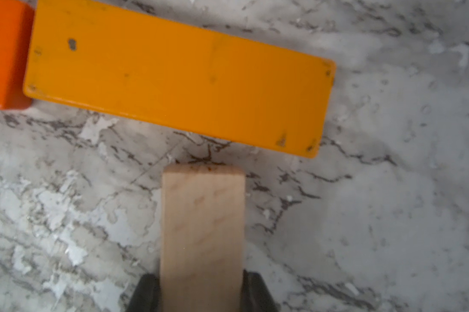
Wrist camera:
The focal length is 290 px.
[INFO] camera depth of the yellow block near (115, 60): 8.1 centimeters
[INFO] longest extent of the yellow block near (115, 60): 8.6 centimeters
